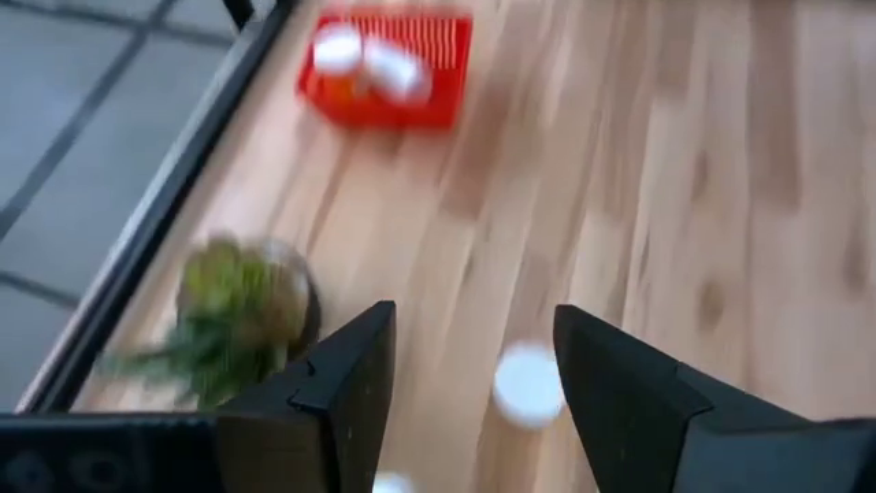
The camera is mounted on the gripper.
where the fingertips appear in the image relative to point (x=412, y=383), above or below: above
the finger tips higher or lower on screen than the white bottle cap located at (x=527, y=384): higher
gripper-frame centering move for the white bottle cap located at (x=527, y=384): right by 43 mm, down by 115 mm
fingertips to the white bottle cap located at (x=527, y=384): 180 mm
